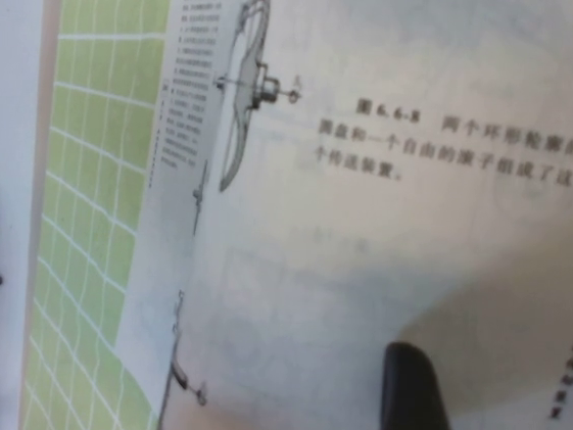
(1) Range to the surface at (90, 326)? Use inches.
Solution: I'd estimate 17.8 inches.
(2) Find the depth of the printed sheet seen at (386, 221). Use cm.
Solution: Estimated at 13.0 centimeters.
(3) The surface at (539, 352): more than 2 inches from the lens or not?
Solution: yes
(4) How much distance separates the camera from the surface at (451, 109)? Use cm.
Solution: It's about 12.3 centimeters away.
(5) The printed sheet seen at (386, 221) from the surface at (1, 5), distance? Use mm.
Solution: Close to 739 millimeters.
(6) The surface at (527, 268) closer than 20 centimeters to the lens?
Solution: yes
